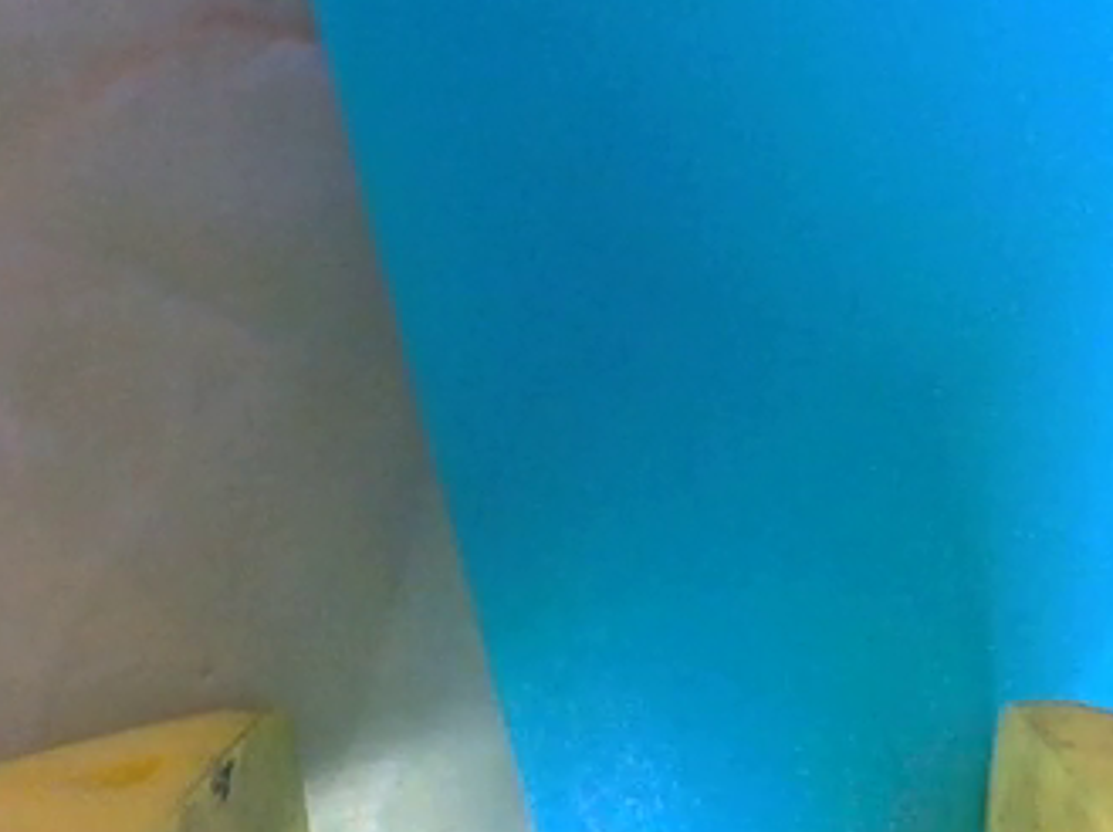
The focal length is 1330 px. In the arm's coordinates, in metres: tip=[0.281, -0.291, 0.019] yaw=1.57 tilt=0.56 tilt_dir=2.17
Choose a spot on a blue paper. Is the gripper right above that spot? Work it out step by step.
Blue paper: at (823, 133)
Going straight down, the gripper lands at: (612, 659)
Error right in the image ≈ 0.016 m
Error up in the image ≈ 0.038 m
Image right, in the arm's axes = (cos(yaw), sin(yaw)) = (cos(1.57), sin(1.57)) = (0.001, 1.000)
Image up, in the arm's axes = (-sin(yaw), cos(yaw)) = (-1.000, 0.001)
Move = error right × image right + error up × image up = 0.016 × (0.001, 1.000) + 0.038 × (-1.000, 0.001) = (-0.038, 0.016) m
New position = tip + move = (0.281, -0.291) + (-0.038, 0.016) = (0.243, -0.275) m
Distance to move = √((-0.038)² + 0.016²) = 0.041 m
Lined up (within 0.02 m)? 0.041 ≥ 0.02, so no
